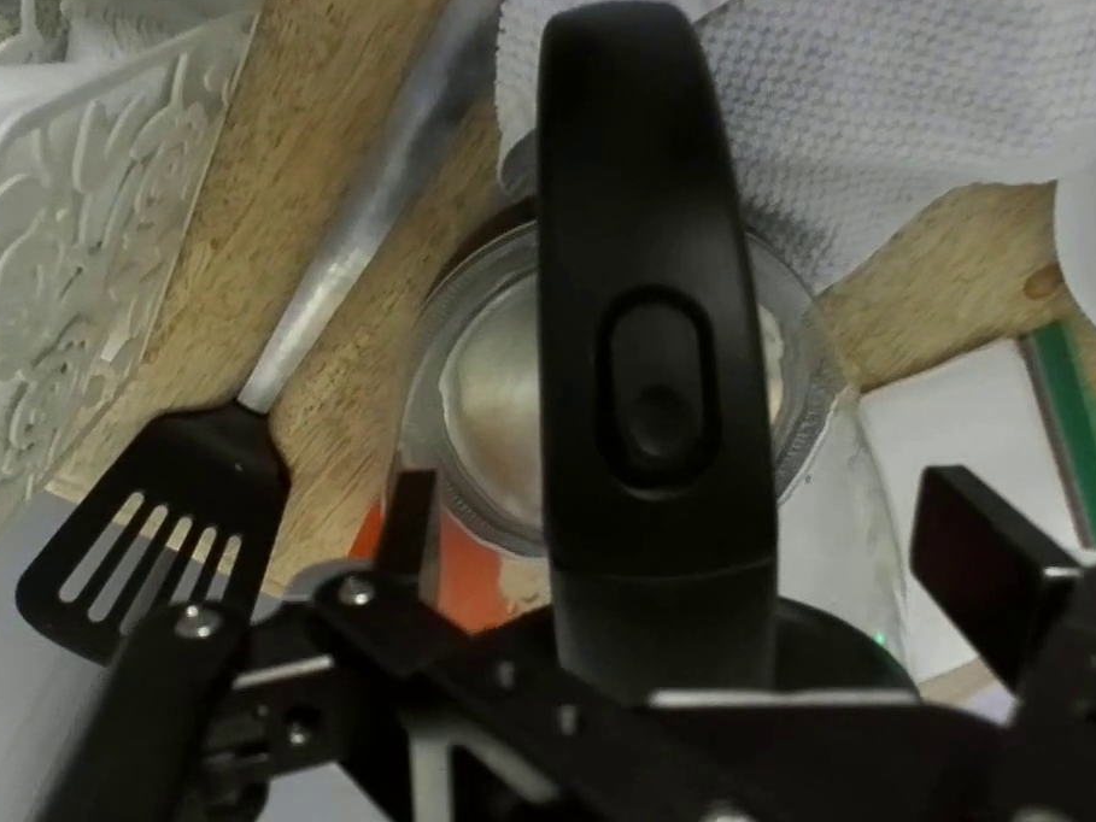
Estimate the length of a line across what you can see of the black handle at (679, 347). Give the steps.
Physical size ≈ 3.5 cm
Endpoints: (539, 354), (761, 343)
Size in the image = √((761 − 539)² + (354 − 343)²) = 222 px
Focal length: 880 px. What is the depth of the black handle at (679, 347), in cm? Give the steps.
Distance = focal length × physical size ÷ size in the image = 880 × 3.5 ÷ 222 = 13.9 cm
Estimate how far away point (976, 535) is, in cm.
13.8
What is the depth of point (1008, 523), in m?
0.133
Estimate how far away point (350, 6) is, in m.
0.265
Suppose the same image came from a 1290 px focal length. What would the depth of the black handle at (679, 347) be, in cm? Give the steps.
Distance = focal length × physical size ÷ size in the image = 1290 × 3.5 ÷ 222 = 20.3 cm
